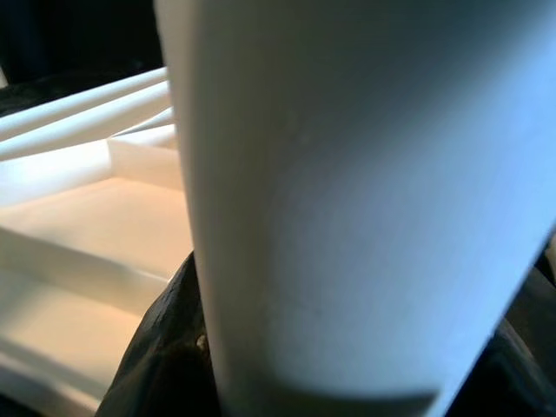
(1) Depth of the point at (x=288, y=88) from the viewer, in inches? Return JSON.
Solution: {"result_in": 1.7}
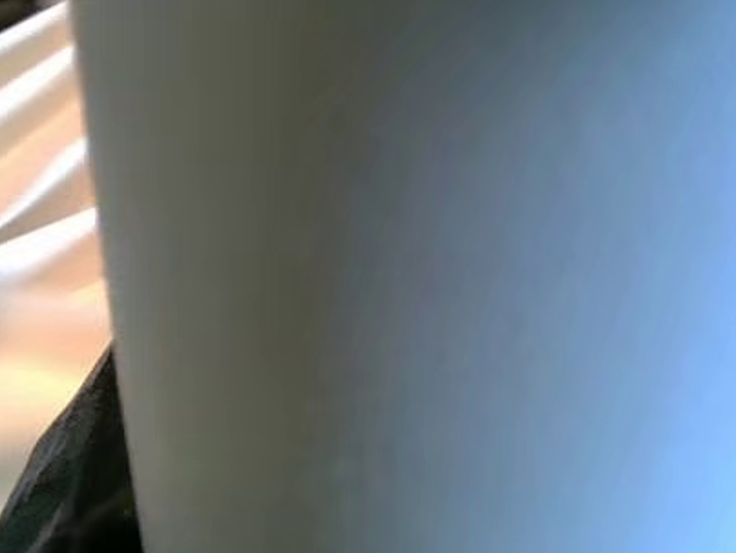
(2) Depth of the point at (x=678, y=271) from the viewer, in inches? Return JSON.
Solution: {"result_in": 2.0}
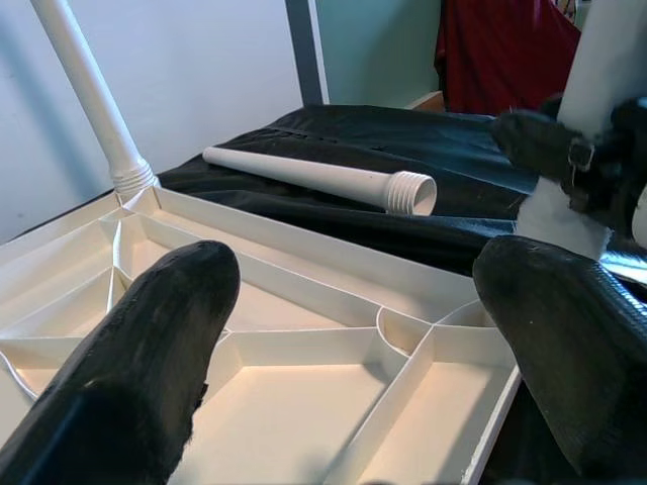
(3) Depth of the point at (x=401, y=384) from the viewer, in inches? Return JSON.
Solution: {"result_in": 8.1}
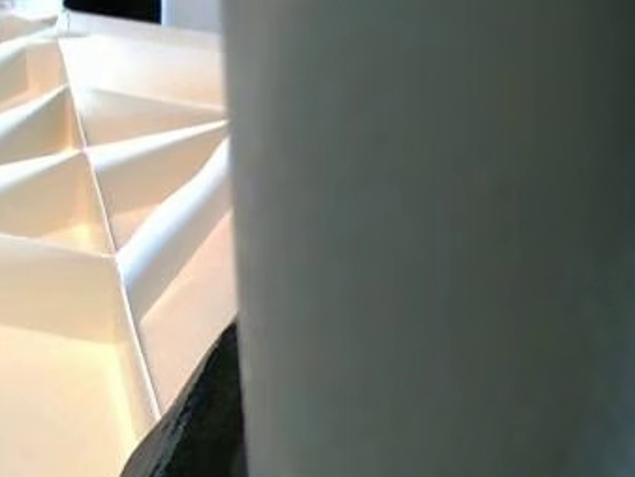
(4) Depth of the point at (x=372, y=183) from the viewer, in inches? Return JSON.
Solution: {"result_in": 2.1}
